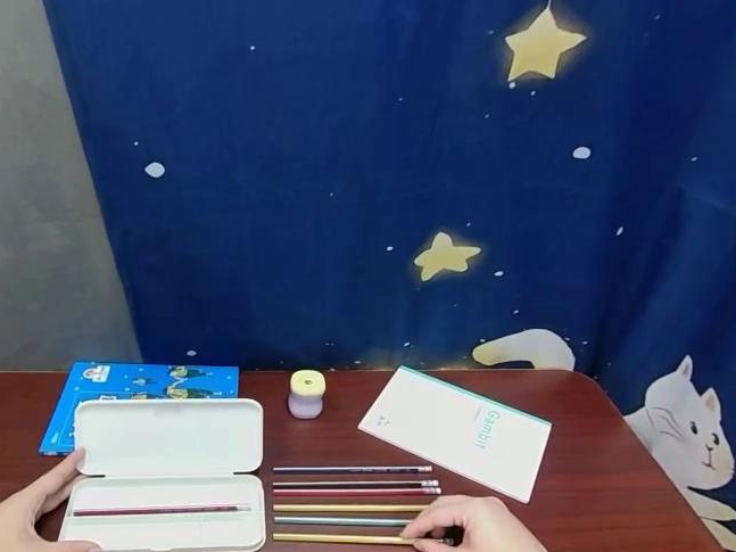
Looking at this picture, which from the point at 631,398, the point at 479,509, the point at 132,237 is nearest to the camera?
the point at 479,509

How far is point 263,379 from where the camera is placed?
700mm

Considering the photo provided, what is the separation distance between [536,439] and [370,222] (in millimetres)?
363

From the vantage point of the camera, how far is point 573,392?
786mm

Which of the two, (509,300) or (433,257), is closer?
(433,257)

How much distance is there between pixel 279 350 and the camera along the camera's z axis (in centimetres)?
69.3

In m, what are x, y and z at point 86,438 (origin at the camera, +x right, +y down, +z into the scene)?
(-0.298, 0.191, 0.517)

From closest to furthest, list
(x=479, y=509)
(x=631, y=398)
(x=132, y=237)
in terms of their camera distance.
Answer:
(x=479, y=509)
(x=132, y=237)
(x=631, y=398)

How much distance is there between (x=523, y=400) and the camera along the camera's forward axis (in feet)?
2.492

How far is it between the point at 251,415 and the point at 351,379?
0.664 ft

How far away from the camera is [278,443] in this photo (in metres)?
0.630

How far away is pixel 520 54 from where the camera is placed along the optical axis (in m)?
0.536

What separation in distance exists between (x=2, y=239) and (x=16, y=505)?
30.4 cm

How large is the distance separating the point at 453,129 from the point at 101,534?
21.93 inches

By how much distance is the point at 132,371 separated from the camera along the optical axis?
2.165 feet

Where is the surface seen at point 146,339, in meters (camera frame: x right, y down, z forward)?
(-0.285, 0.090, 0.652)

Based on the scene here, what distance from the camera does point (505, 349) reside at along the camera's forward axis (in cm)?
79.6

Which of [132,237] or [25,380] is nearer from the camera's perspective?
[132,237]

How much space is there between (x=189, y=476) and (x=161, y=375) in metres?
0.177

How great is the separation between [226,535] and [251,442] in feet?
0.356

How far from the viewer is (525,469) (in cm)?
64.2

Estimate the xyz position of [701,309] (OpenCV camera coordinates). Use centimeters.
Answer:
(35.2, 4.4, 64.4)
